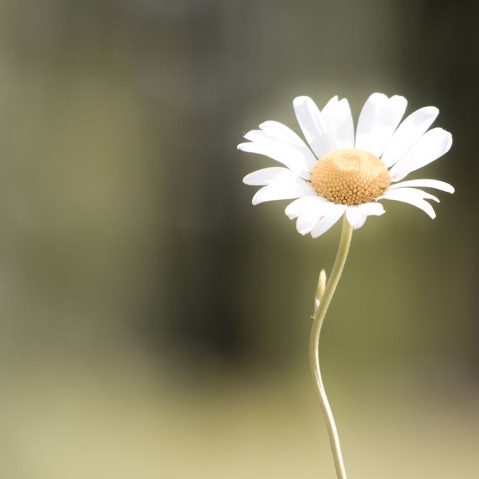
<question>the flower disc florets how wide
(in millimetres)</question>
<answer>The flower disc florets: about 16 millimetres.</answer>
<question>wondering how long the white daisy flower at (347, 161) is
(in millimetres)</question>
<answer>Best guess, 44 millimetres.</answer>
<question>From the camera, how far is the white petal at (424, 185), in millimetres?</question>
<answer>Roughly 190 millimetres from the viewpoint.</answer>
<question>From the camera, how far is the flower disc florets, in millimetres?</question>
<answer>Maybe 192 millimetres.</answer>
